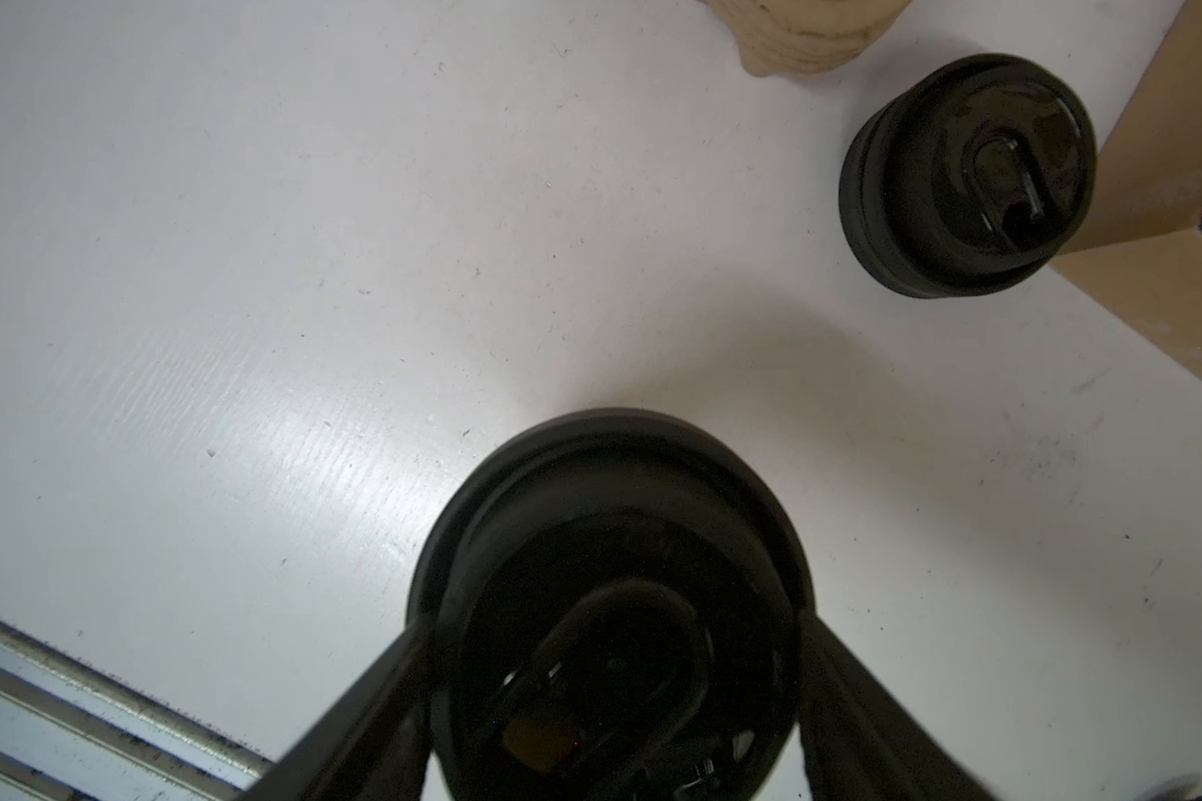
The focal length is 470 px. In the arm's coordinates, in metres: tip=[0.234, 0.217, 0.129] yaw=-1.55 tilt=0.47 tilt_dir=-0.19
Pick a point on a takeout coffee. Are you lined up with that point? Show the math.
Takeout coffee: at (612, 532)
Where the gripper would land: (610, 641)
Offset right in the picture ≈ 0.000 m
Offset up in the picture ≈ 0.025 m
Picture right, in the arm's axes = (cos(yaw), sin(yaw)) = (cos(-1.55), sin(-1.55)) = (0.021, -1.000)
Picture up, in the arm's axes = (-sin(yaw), cos(yaw)) = (1.000, 0.021)
Move = offset right × picture right + offset up × picture up = 0.000 × (0.021, -1.000) + 0.025 × (1.000, 0.021) = (0.025, 0.001) m
New position = tip + move = (0.234, 0.217) + (0.025, 0.001) = (0.259, 0.218) m
Length of the move = √(0.025² + 0.001²) = 0.025 m
Lined up (within 0.02 m)? 0.025 ≥ 0.02, so no
